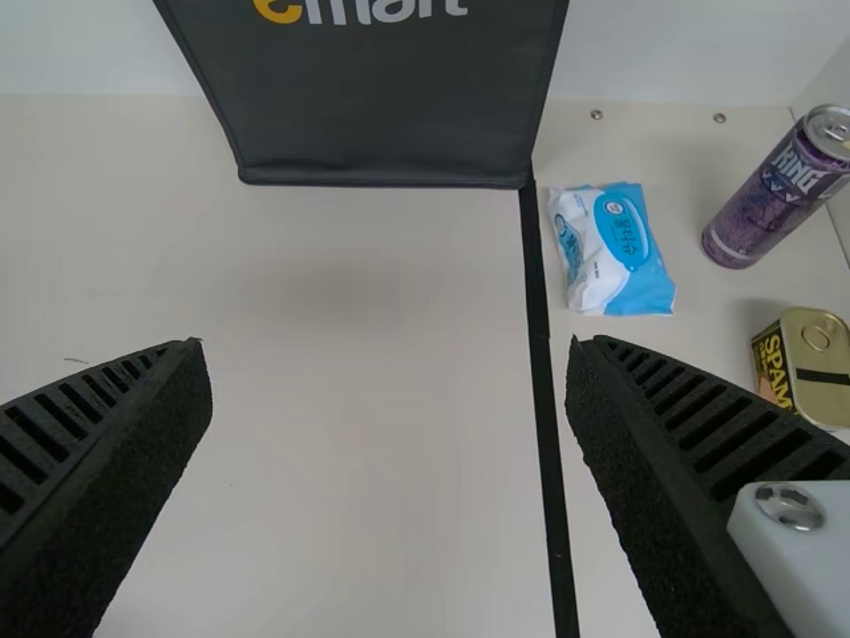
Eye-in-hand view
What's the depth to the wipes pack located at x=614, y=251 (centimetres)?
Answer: 44.2 centimetres
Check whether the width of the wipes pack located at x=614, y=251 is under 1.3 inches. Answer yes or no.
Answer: No
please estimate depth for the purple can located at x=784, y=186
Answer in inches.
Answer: 15.9 inches
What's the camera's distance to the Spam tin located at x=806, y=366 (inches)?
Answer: 16.3 inches
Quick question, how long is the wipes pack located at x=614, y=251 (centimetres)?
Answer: 12.1 centimetres
